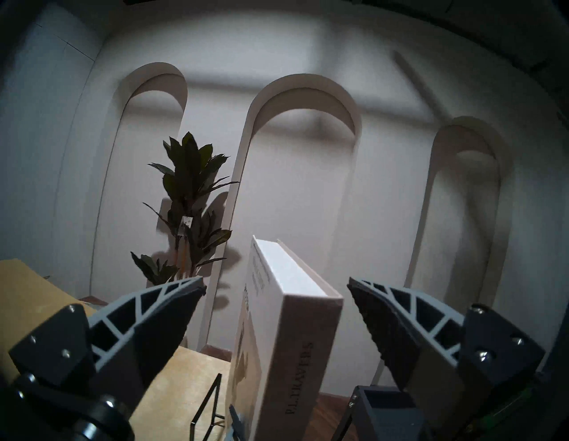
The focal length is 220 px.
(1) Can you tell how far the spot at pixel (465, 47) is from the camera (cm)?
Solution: 132.7 centimeters
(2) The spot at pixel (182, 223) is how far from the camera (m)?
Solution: 1.314 meters
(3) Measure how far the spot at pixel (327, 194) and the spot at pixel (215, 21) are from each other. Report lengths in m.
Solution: 1.722 meters
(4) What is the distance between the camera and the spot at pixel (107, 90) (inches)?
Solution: 63.0 inches
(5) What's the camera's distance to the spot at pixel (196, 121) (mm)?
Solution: 1513 millimeters
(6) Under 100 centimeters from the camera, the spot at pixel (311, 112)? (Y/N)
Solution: N
